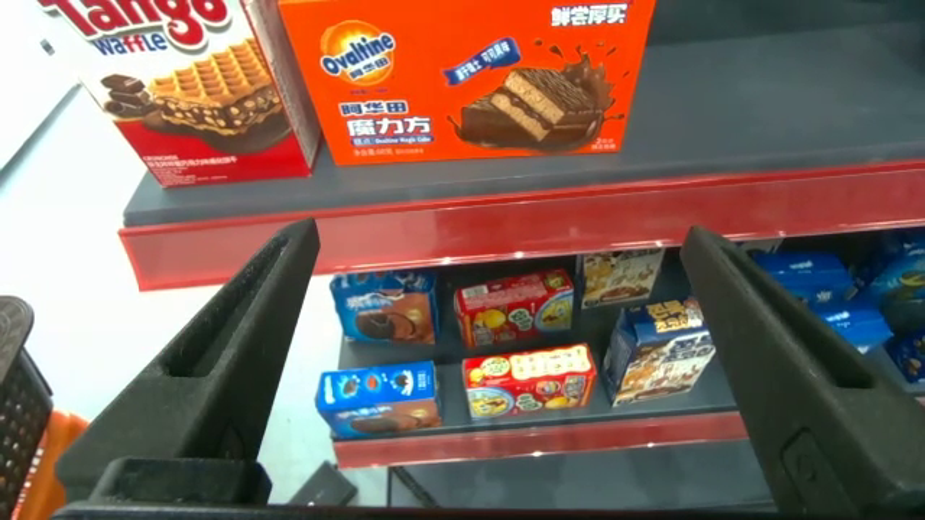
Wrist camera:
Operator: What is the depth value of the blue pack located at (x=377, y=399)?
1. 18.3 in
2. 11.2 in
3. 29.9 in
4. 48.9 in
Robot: 1
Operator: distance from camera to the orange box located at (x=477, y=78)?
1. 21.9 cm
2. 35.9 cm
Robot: 1
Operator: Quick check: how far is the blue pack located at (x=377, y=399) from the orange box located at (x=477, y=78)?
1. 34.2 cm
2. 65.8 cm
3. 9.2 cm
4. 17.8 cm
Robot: 1
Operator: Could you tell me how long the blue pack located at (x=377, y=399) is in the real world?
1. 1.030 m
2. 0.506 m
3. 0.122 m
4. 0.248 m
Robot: 3
